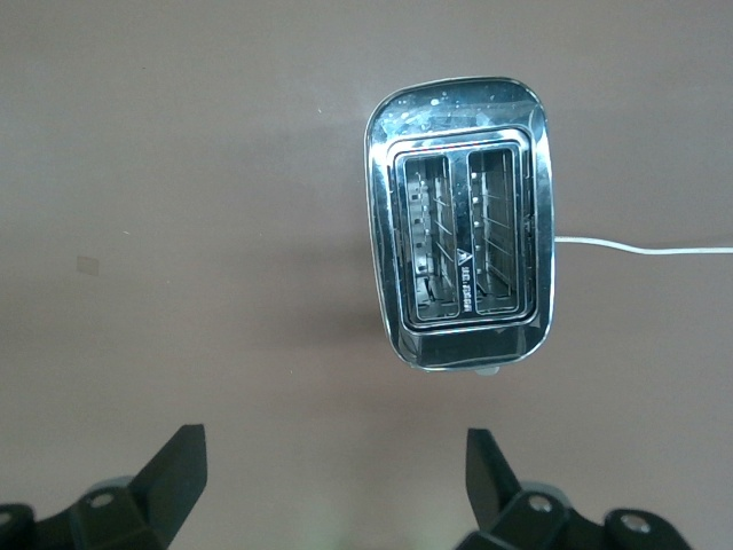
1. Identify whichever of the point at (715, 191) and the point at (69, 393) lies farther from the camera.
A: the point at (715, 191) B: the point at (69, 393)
B
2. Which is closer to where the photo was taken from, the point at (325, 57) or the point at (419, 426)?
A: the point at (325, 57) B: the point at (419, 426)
A
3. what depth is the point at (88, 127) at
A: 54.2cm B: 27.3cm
A
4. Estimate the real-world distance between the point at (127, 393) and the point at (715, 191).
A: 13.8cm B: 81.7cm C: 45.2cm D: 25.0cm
B
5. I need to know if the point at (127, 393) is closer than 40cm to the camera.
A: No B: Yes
A
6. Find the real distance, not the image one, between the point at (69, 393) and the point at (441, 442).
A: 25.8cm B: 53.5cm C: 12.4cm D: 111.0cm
B
